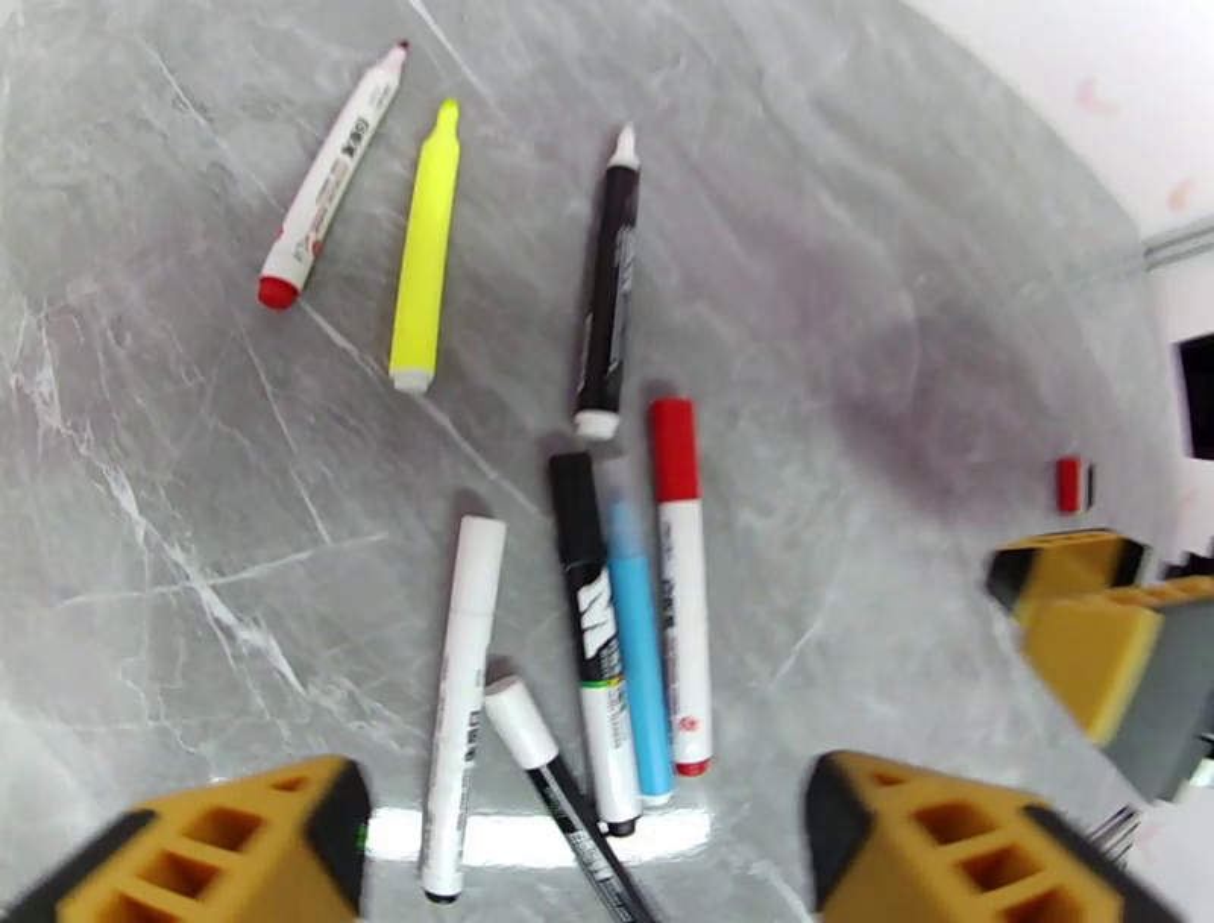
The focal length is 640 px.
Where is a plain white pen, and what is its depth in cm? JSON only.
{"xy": [463, 699], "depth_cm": 19.6}
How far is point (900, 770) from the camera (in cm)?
8.0
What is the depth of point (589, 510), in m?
0.219
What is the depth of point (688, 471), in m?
0.232
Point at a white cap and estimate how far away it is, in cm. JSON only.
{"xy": [519, 721], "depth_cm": 20.3}
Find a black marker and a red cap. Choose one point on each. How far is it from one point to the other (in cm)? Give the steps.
Black marker: pixel (607, 289), depth ≈ 22.7 cm
Red cap: pixel (674, 448), depth ≈ 23.2 cm
Difference across the image ≈ 6.3 cm
Depth difference = 23.2 - 22.7 = 0.5 cm
Total distance = √(difference across the image² + depth difference²) = √(6.3² + 0.5²) = 6.3 cm
